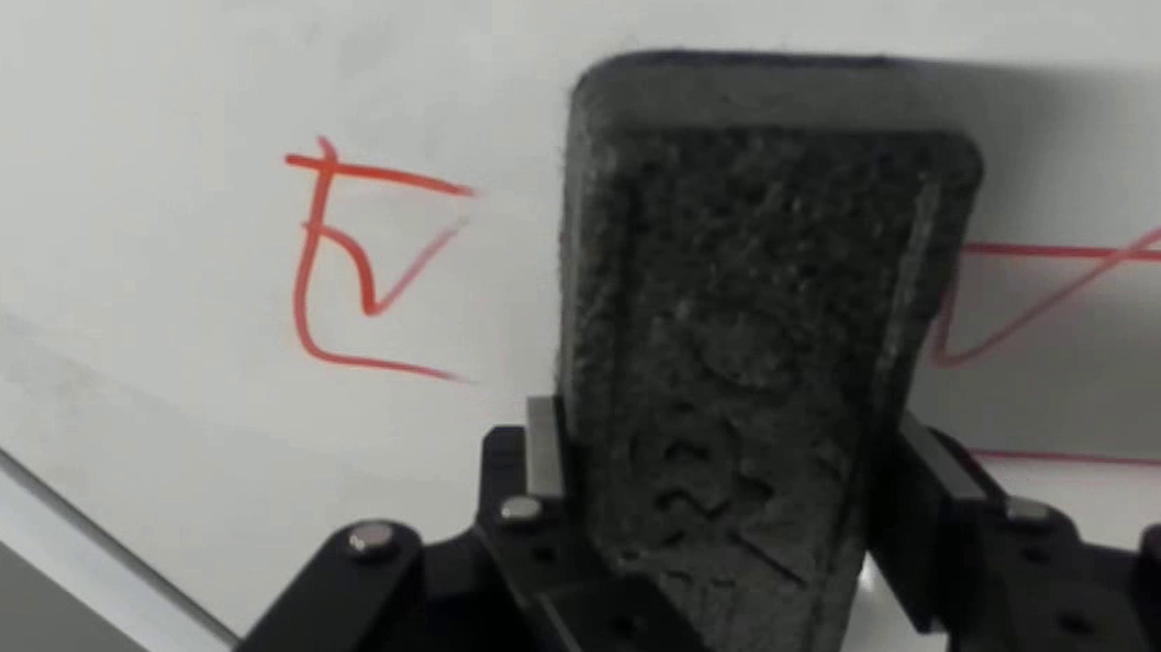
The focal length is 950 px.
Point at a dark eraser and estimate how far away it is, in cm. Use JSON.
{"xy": [768, 191], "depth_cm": 12.4}
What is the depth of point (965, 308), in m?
0.164
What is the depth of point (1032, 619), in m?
0.098
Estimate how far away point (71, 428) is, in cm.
21.2
